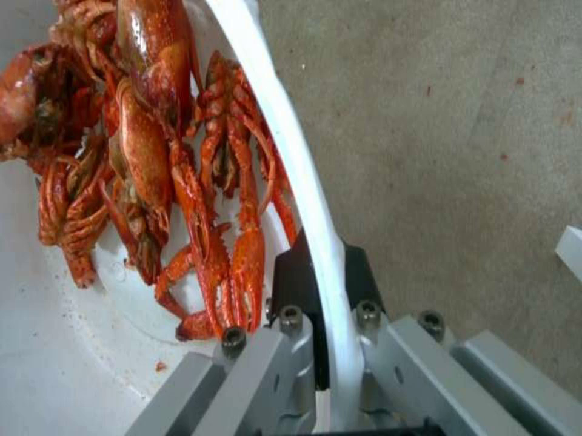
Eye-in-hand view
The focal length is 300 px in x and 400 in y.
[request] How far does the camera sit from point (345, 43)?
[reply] 67.2 cm from the camera.
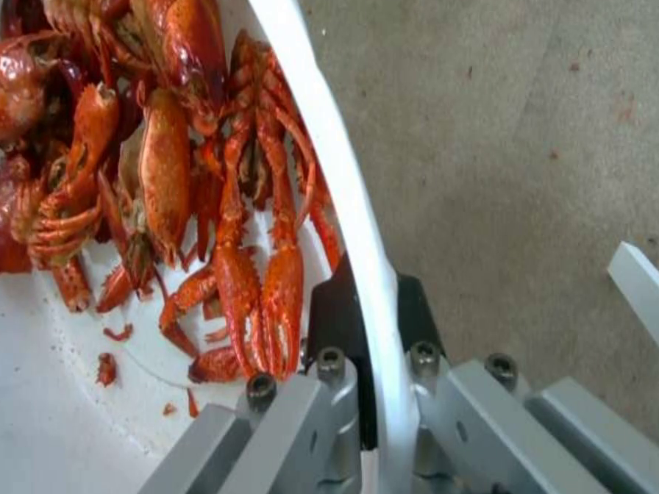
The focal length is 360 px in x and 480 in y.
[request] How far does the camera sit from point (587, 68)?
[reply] 61.5 cm from the camera.
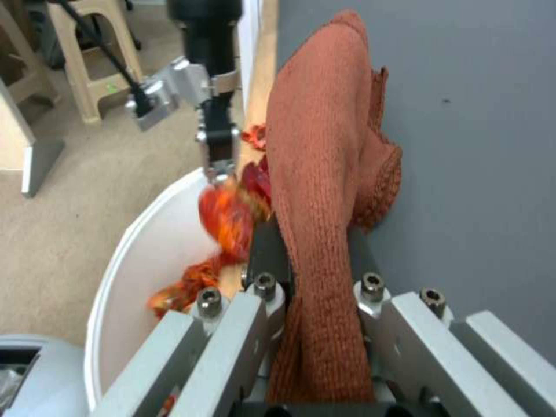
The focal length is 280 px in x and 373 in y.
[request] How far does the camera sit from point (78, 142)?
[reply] 137.2 cm from the camera.
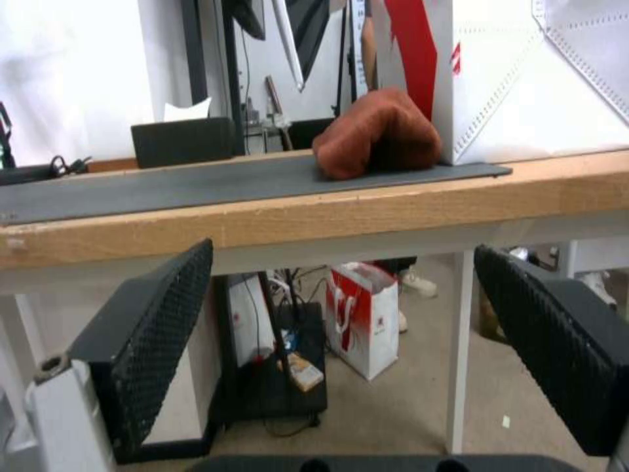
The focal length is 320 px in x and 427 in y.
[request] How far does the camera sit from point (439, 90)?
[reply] 33.6 cm from the camera.
